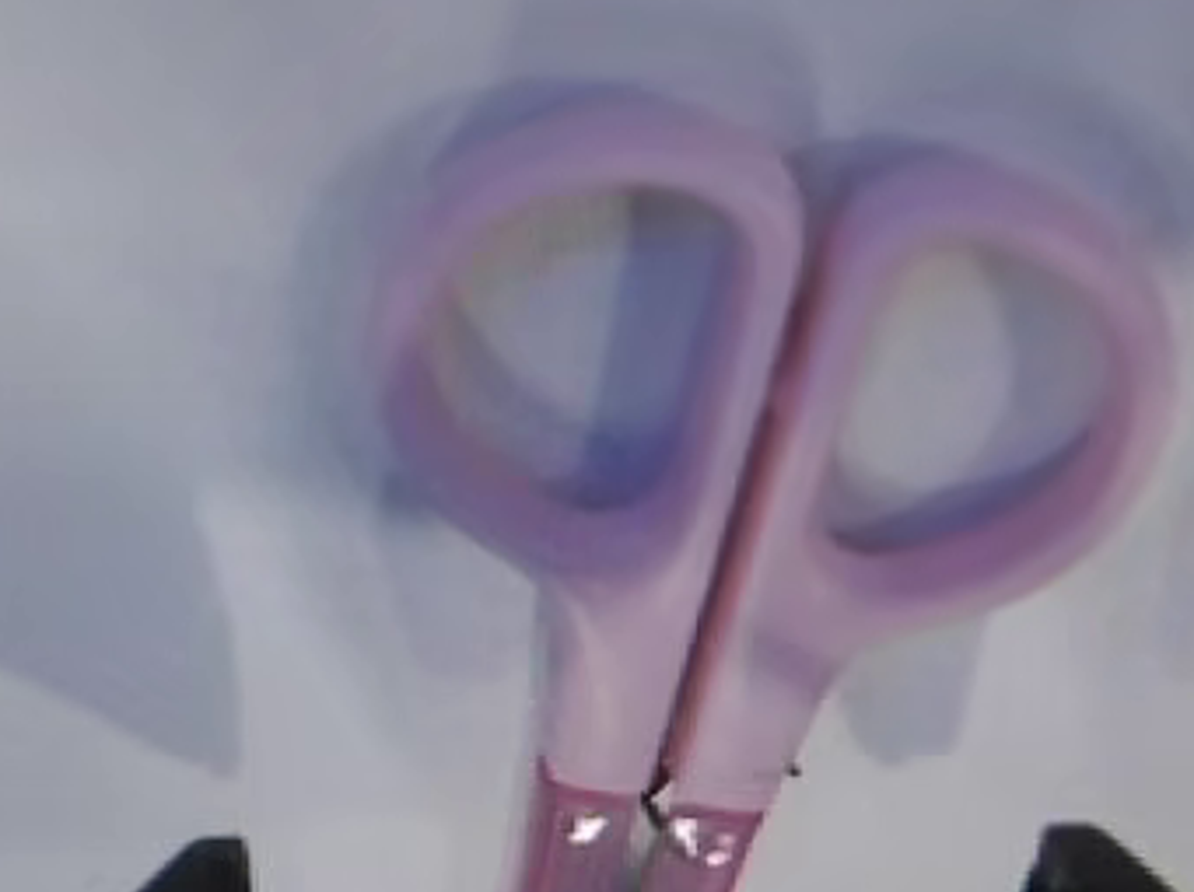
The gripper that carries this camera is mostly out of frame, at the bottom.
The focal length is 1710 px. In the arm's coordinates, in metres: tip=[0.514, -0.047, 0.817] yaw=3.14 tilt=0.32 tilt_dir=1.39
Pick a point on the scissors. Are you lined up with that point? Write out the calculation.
Scissors: at (705, 596)
Going straight down, the gripper lands at: (639, 737)
Gap right in the image ≈ 0.005 m
Gap up in the image ≈ 0.012 m
Image right, in the arm's axes = (cos(yaw), sin(yaw)) = (cos(3.14), sin(3.14)) = (-1.000, 0.002)
Image up, in the arm's axes = (-sin(yaw), cos(yaw)) = (-0.002, -1.000)
Move = gap right × image right + gap up × image up = 0.005 × (-1.000, 0.002) + 0.012 × (-0.002, -1.000) = (-0.005, -0.012) m
Goal = tip + move = (0.514, -0.047) + (-0.005, -0.012) = (0.509, -0.059) m
Length of the move = √((-0.005)² + (-0.012)²) = 0.013 m
Lined up (within 0.02 m)? 0.013 < 0.02, so yes
